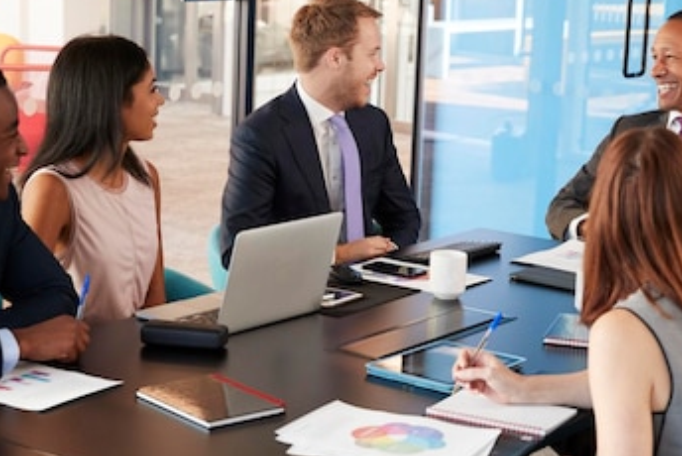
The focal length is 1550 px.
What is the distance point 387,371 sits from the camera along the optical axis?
305 cm

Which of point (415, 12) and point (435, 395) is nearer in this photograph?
point (435, 395)

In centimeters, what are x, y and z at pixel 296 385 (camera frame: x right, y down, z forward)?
(-9, 30, 299)

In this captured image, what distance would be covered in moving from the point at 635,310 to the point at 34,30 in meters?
4.14

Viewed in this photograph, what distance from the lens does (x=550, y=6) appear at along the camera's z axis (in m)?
6.37

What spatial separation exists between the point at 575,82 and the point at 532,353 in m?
3.25

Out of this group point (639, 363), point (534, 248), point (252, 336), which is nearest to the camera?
point (639, 363)

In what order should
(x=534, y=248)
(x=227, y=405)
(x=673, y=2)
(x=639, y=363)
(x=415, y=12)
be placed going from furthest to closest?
(x=415, y=12)
(x=673, y=2)
(x=534, y=248)
(x=227, y=405)
(x=639, y=363)

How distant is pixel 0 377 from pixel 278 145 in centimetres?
158

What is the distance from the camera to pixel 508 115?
6608 mm

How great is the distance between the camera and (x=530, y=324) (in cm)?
352

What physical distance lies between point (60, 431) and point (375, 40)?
6.83 ft

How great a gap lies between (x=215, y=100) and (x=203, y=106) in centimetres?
6

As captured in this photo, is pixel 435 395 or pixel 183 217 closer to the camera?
pixel 435 395

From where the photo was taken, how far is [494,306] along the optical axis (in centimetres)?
368

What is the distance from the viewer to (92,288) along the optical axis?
3.81 metres

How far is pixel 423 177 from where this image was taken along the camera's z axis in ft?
22.9

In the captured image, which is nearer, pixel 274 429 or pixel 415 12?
pixel 274 429

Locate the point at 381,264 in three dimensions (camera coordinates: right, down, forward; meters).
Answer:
(0.11, 0.10, 4.03)

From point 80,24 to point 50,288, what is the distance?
124 inches

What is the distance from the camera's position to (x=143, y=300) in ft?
12.9

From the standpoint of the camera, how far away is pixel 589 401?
2890 mm

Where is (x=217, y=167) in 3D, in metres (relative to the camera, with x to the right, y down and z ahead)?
(-0.57, -0.28, 7.16)
